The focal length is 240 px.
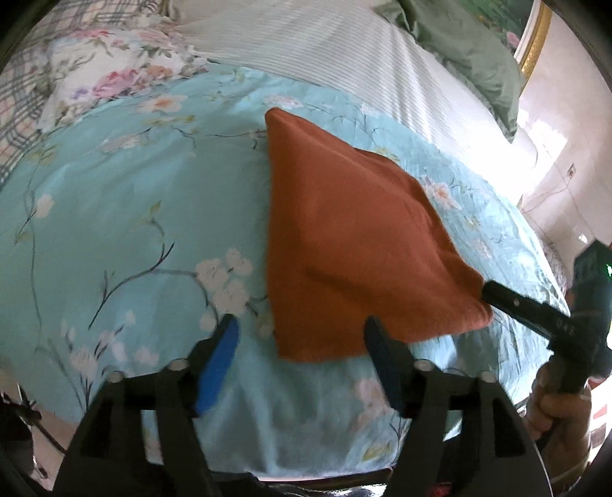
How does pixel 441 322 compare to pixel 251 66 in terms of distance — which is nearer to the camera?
pixel 441 322

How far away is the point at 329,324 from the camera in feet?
0.478

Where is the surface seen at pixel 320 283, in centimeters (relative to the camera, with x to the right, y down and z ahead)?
(1.3, 1.8, 16.0)

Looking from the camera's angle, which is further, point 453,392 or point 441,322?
point 441,322

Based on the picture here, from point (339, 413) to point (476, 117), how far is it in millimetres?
881

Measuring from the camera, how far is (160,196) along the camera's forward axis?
197mm

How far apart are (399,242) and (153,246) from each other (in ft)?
0.719

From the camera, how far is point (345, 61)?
0.449 metres

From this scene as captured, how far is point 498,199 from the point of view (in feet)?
1.889

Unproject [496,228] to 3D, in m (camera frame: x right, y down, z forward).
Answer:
(0.485, -0.073, 0.437)

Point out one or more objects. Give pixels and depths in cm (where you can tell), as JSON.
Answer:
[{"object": "folded orange cloth", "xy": [344, 244], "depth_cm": 18.3}, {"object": "white striped pillow", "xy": [344, 50]}, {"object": "light blue floral bedspread", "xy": [126, 213], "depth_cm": 17.2}, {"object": "green cloth", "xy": [466, 50]}]

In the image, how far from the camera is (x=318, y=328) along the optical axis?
0.143m

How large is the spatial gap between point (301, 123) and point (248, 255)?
0.221 metres

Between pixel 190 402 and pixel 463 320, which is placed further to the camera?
pixel 463 320

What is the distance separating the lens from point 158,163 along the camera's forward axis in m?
0.223

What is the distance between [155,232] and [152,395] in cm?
14.9

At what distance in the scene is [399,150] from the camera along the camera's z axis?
1.566 feet

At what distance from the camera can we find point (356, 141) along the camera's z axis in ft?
1.377
